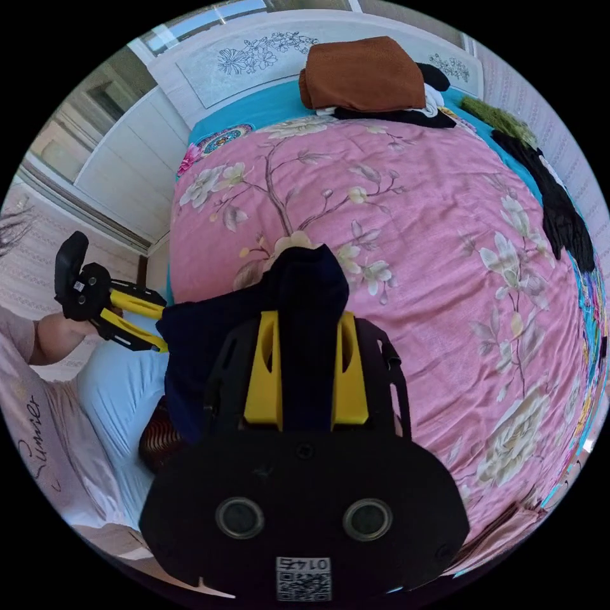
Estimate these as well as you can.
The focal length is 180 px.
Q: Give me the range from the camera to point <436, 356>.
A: 14.0 cm.
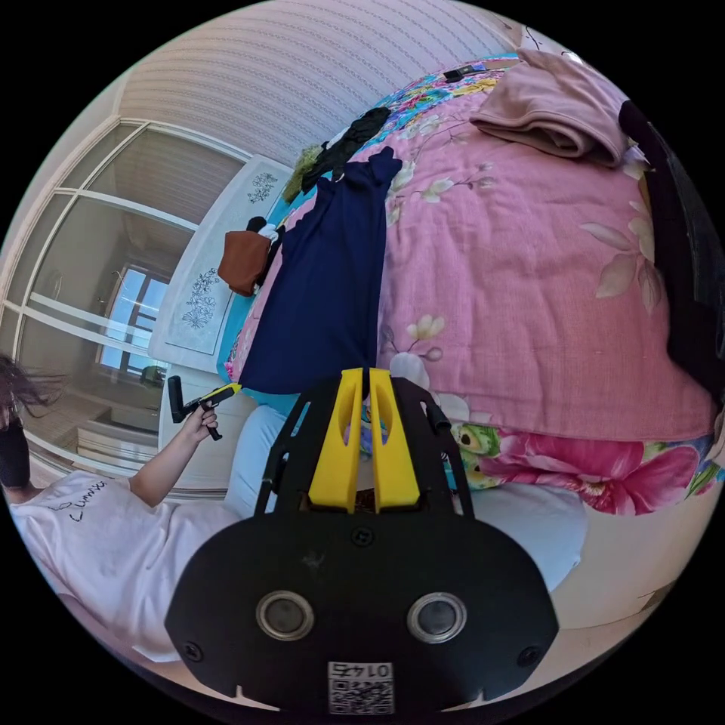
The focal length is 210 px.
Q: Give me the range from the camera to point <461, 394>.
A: 16.0 cm.
